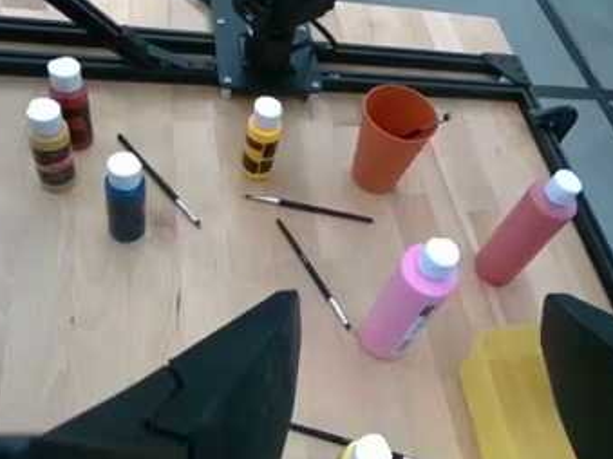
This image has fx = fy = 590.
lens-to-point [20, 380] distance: 0.500 metres.
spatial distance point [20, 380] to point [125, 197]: 0.168 metres.
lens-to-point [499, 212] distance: 0.697 metres.
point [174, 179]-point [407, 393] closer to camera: Point [407, 393].
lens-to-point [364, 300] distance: 0.596 metres.
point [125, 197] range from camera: 0.530 metres.
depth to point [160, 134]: 0.667 metres.
